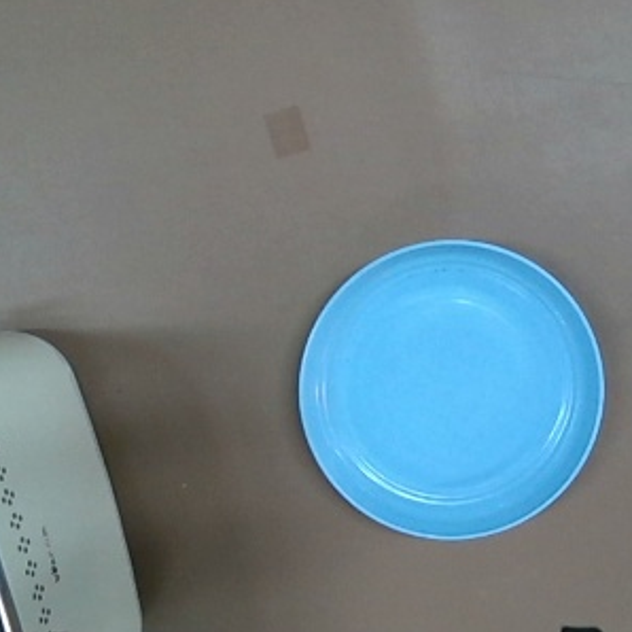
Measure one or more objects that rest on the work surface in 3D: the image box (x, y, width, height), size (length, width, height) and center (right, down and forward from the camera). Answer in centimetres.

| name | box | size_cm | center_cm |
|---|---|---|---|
| blue plate | [299, 240, 305, 299] | [19.4, 19.1, 1.9] | [8.9, 5.1, 54.3] |

